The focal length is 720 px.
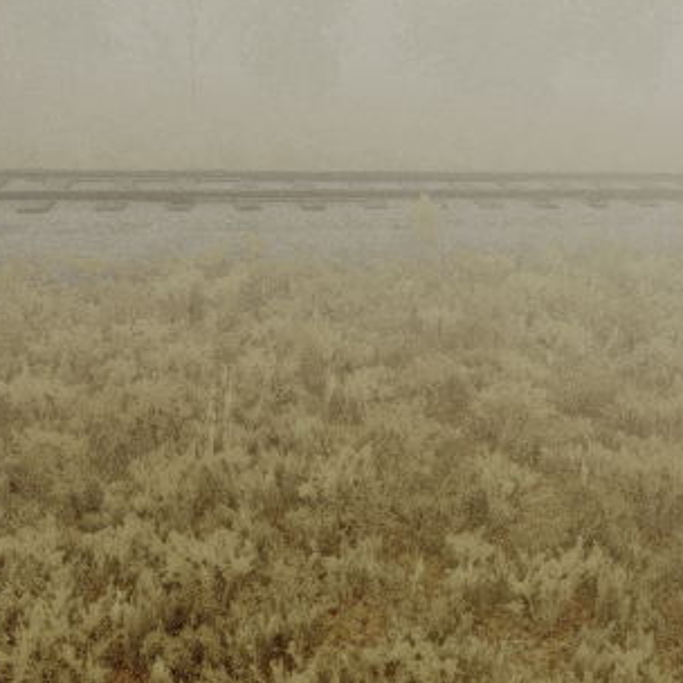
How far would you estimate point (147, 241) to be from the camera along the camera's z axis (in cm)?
1021

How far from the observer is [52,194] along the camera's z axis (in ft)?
36.9

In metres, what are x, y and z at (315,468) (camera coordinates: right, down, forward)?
(-0.16, 0.90, 5.29)

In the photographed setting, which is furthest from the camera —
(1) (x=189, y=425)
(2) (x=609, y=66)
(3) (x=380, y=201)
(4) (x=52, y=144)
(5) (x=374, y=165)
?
(2) (x=609, y=66)

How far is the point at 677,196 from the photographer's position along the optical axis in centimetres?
1258

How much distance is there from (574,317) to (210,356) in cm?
397

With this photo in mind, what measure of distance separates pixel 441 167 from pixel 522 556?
44.5ft

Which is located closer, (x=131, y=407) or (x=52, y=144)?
(x=131, y=407)

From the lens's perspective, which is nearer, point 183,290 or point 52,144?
point 183,290

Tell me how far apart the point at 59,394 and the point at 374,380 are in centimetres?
261

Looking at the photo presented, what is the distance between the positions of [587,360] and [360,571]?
3456mm

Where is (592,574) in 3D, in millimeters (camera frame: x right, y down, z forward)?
(1532, 1408, 4260)

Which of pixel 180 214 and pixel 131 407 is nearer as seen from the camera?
pixel 131 407

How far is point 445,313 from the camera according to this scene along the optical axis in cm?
794

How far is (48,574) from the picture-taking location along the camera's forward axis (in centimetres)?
485

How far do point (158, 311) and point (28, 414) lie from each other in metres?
2.30

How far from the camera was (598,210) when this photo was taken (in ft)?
38.9

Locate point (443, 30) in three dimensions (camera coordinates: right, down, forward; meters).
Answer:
(4.15, -12.47, 27.95)

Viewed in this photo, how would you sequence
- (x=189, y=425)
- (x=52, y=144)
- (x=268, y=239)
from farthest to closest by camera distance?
1. (x=52, y=144)
2. (x=268, y=239)
3. (x=189, y=425)

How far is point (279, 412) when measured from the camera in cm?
681

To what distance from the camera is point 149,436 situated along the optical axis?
245 inches

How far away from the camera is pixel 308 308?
8.75 metres
